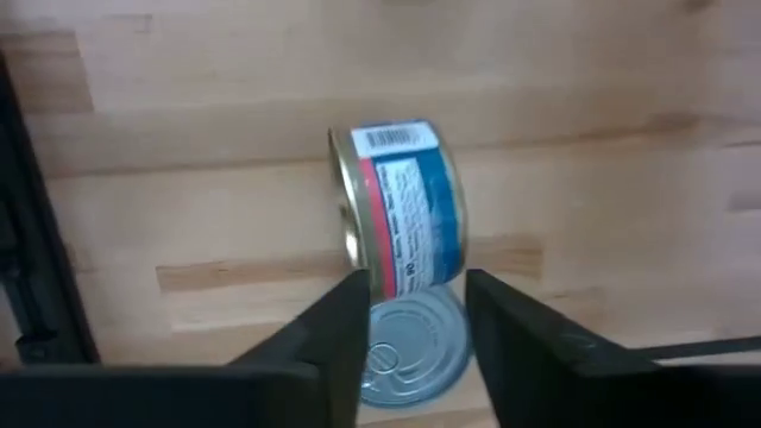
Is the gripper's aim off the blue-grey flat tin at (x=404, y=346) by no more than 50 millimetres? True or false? False
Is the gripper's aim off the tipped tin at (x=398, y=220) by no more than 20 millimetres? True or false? True
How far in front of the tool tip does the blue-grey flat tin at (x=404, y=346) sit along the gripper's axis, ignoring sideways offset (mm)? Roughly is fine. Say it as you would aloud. Eighty-six millimetres
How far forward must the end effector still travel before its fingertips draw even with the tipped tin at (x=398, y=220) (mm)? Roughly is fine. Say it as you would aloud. Thirty millimetres
